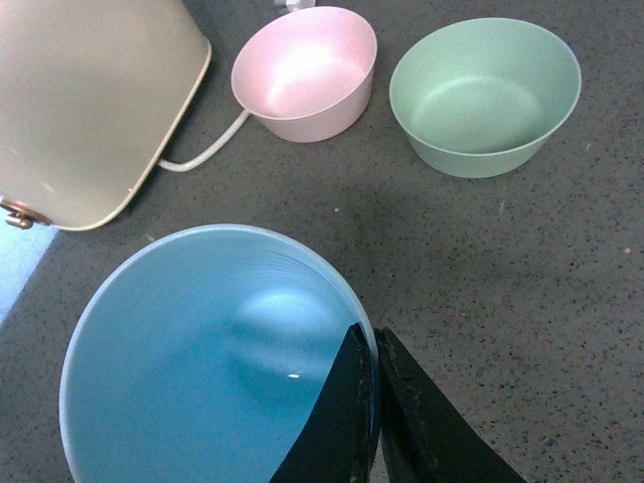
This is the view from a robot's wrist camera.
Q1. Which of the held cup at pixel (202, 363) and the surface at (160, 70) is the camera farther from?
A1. the surface at (160, 70)

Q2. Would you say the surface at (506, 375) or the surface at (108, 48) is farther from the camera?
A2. the surface at (108, 48)

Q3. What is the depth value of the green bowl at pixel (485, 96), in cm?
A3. 29.4 centimetres

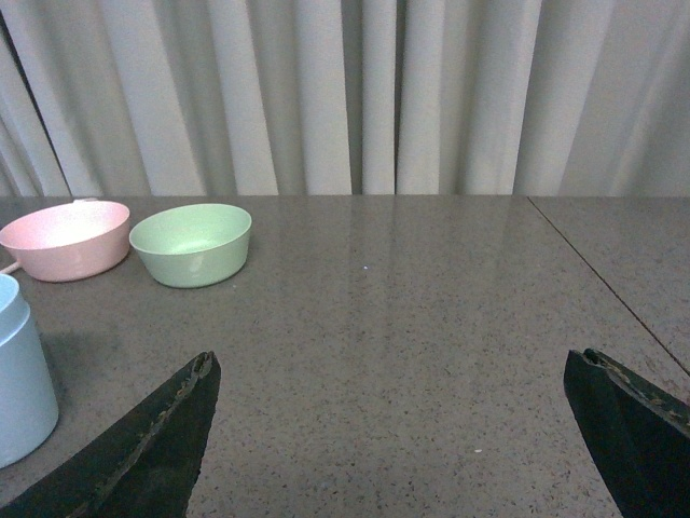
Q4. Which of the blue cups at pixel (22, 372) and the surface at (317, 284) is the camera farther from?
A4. the surface at (317, 284)

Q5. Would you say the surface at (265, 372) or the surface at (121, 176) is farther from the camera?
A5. the surface at (121, 176)

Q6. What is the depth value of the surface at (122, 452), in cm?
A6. 6.6 centimetres

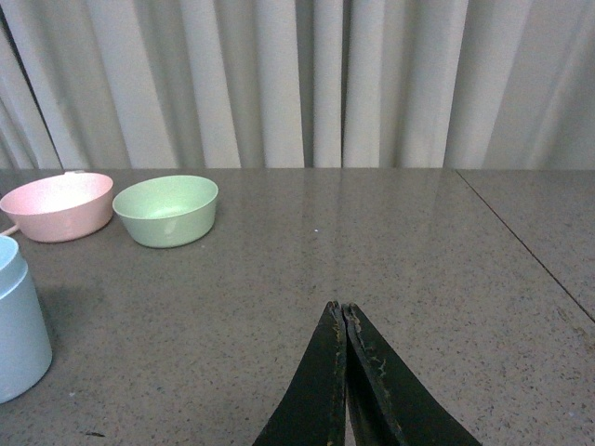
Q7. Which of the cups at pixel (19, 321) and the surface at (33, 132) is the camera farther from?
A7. the surface at (33, 132)

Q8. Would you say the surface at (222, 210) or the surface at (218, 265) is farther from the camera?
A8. the surface at (222, 210)

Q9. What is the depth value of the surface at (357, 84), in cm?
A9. 55.5 centimetres

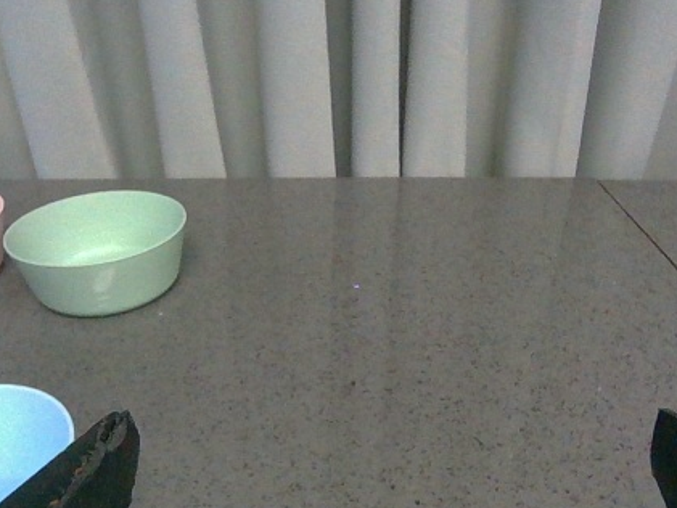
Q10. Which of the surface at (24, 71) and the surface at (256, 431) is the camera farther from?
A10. the surface at (24, 71)

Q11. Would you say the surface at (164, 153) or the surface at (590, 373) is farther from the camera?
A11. the surface at (164, 153)

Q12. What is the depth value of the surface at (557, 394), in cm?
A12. 33.8 centimetres

